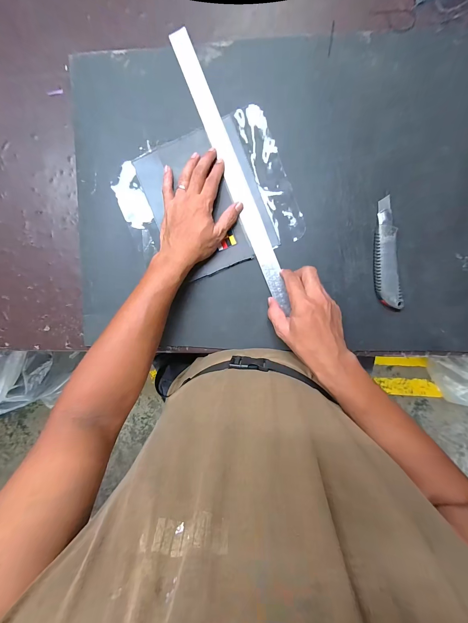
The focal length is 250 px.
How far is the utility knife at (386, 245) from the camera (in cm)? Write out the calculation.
Edge pixels: (382, 198), (392, 309)
True size across the line of sight ≈ 17.1 cm
Size in pixels = sqrt((392 - 382)^2 + (309 - 198)^2) = 111 px
Depth = focal length * true size / size in pixels = 250 * 17.1 / 111 = 38.5 cm
